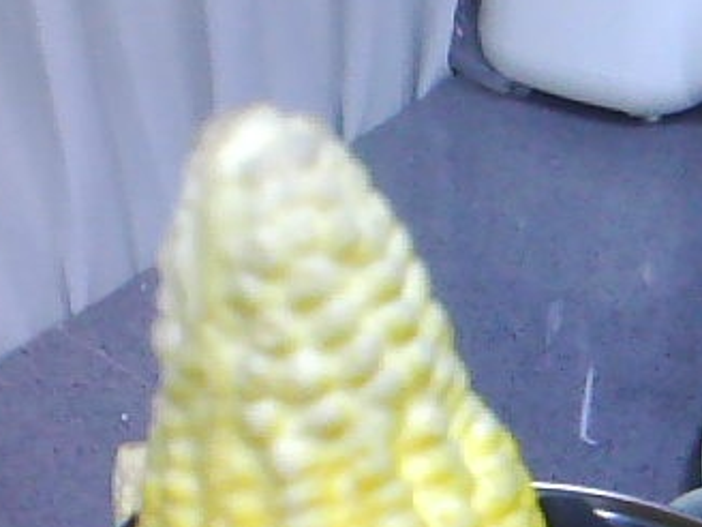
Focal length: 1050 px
For the spot at pixel (480,91) versus the spot at pixel (307,140), closer to the camera is the spot at pixel (307,140).
The spot at pixel (653,412) and the spot at pixel (491,480) sit about 51.7 centimeters from each other.
The spot at pixel (495,95) sits 87.8 centimeters from the camera.
Of the pair the spot at pixel (245,476) and the spot at pixel (653,412), the one farther out is the spot at pixel (653,412).
